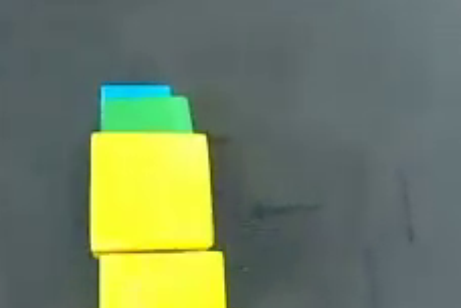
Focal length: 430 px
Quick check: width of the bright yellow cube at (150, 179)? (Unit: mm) 29 millimeters or so.
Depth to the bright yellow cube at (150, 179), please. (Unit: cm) The depth is 10.6 centimeters.
